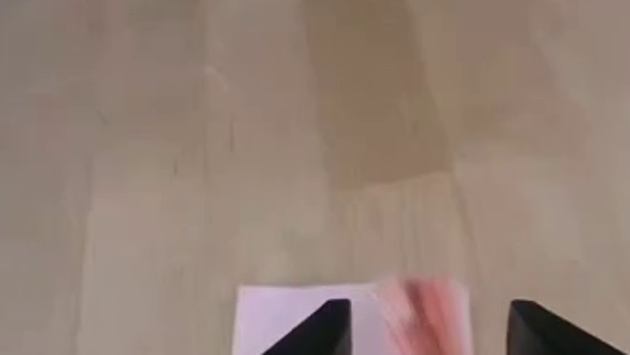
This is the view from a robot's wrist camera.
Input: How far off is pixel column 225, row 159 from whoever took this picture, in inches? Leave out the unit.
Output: 9.6
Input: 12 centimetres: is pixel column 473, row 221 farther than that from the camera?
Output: yes
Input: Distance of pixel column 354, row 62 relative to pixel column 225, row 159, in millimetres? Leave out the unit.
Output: 69
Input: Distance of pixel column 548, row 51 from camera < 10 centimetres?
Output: no
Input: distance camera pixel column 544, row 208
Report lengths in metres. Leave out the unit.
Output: 0.208
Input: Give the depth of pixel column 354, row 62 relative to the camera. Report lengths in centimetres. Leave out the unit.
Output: 26.0
